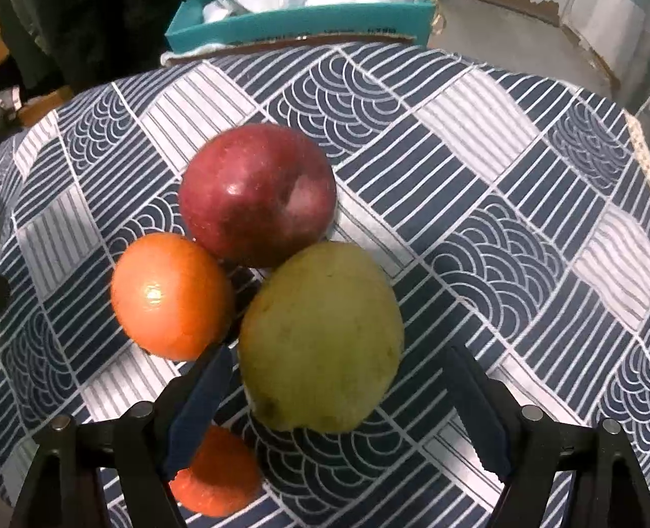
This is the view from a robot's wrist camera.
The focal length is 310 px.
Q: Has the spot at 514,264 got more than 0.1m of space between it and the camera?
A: Yes.
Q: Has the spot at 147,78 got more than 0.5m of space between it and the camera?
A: No.
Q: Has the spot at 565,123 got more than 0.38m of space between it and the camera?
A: No.
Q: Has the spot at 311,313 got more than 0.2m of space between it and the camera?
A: No.
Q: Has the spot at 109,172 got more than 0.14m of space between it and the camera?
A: Yes.
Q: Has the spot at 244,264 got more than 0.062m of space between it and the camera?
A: Yes.
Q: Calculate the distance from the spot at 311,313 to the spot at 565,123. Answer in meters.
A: 0.247
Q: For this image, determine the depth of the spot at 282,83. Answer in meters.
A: 0.194
